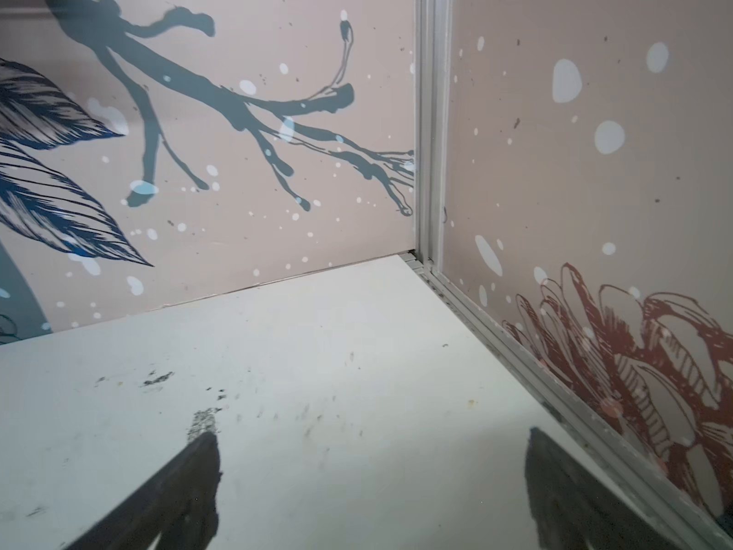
How far back from the lens is pixel <629, 451>? A rough figure will do. 27 cm
Taking pixel <626, 480> as the reference, how far behind it is pixel <310, 112> in depth? A rough figure will do. 18 cm
Is the camera more than 20 cm away from pixel <378, 268>? yes
Estimate the distance from the camera to pixel <375, 374>. A rough figure will do. 31 cm
Quick one: depth of pixel <489, 115>? A rough figure will do. 35 cm
From this vantage point, how far off is pixel <25, 414>? A rough figure will do. 30 cm
need distance pixel <310, 112> to pixel <489, 115>
A rough figure will do. 24 cm
